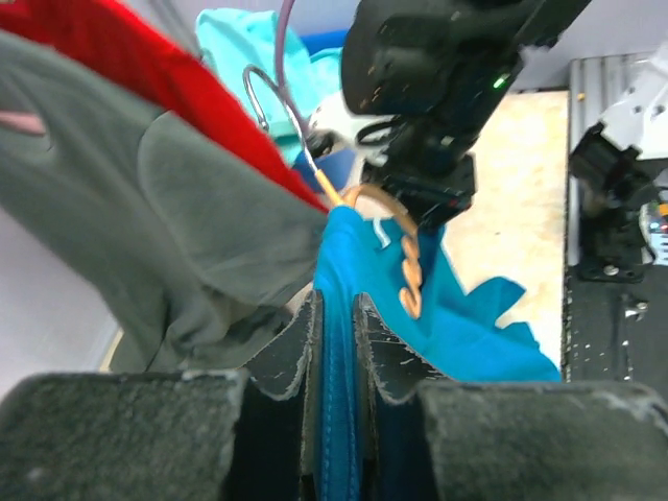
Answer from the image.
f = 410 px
<question>i need the depth for point <645, 255></question>
<answer>49.9 cm.</answer>
<question>i need the depth for point <224, 121></question>
<answer>31.5 cm.</answer>
<question>i need the depth for point <616, 310></question>
<answer>48.3 cm.</answer>
<question>i need the depth for point <568, 18></question>
<answer>23.0 cm.</answer>
<question>i need the depth for point <46, 118></question>
<answer>29.3 cm.</answer>
<question>i need the depth for point <187, 313></question>
<answer>62.6 cm.</answer>
